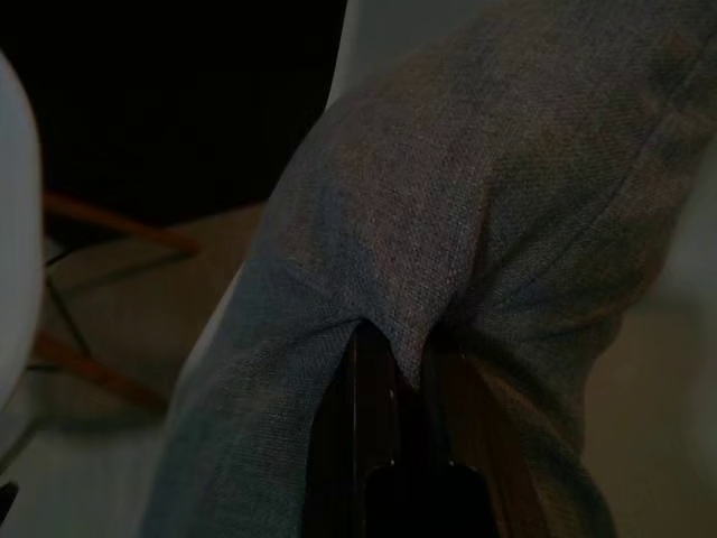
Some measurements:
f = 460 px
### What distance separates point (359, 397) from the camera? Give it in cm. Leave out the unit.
7.8

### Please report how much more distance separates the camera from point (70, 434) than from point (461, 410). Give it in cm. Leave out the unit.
72.1

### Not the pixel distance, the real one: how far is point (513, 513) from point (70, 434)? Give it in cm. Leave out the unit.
94.4

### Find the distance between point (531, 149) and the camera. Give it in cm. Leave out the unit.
9.7

